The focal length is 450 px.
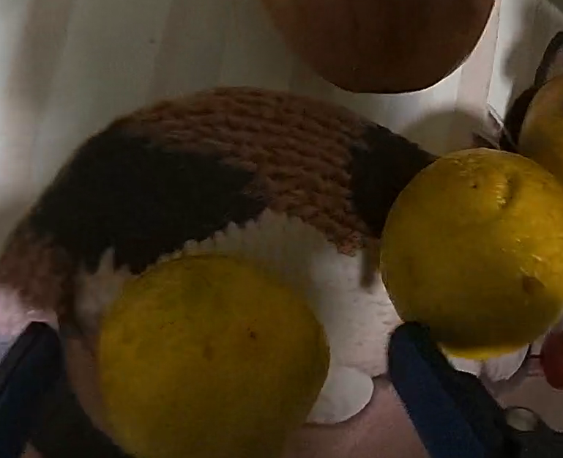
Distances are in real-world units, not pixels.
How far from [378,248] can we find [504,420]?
0.084 meters

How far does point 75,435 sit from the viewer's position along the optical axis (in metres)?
0.131

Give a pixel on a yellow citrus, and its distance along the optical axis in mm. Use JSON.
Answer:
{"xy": [212, 362], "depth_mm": 88}

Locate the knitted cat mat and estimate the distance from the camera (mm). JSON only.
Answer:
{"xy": [220, 157], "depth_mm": 127}

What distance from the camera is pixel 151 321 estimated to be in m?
0.092

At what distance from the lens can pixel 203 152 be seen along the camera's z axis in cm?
12.5

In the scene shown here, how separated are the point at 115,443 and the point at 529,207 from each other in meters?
0.148

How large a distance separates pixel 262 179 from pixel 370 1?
65 millimetres

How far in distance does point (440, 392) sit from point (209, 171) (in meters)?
0.085

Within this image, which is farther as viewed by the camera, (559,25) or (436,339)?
(559,25)

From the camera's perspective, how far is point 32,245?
0.114 meters

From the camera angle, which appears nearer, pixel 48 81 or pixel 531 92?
pixel 48 81

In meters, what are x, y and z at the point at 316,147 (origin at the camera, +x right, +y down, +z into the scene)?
(0.011, -0.025, 0.136)

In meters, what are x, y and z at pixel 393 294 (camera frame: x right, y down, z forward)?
(0.033, 0.019, 0.127)

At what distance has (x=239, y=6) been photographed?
4.67 inches

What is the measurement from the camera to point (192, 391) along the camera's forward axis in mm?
87

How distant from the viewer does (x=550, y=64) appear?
0.166m

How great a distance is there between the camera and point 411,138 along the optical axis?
0.147m

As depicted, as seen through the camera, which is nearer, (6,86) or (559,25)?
(6,86)
